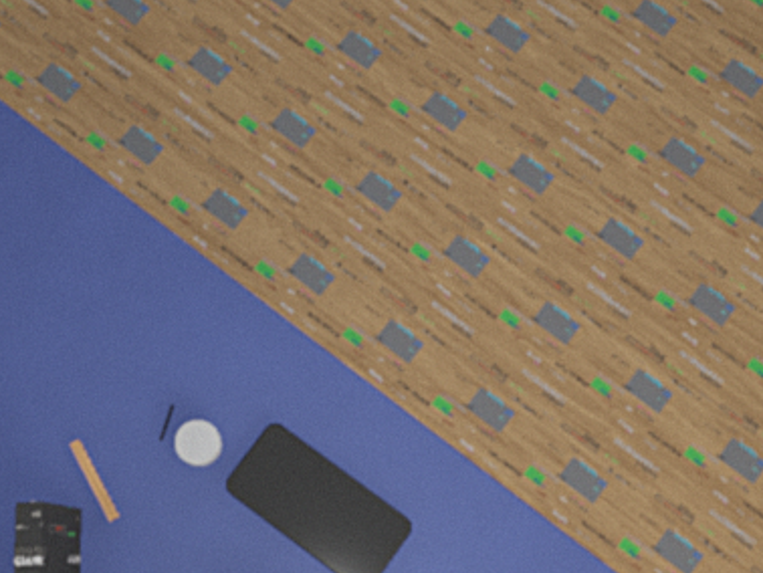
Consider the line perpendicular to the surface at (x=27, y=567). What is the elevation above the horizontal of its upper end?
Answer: 90 deg
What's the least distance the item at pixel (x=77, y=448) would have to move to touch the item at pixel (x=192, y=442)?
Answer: 2.9 inches
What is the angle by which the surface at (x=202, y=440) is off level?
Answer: 0 deg
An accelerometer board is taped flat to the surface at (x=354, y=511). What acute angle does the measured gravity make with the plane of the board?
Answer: 90 deg
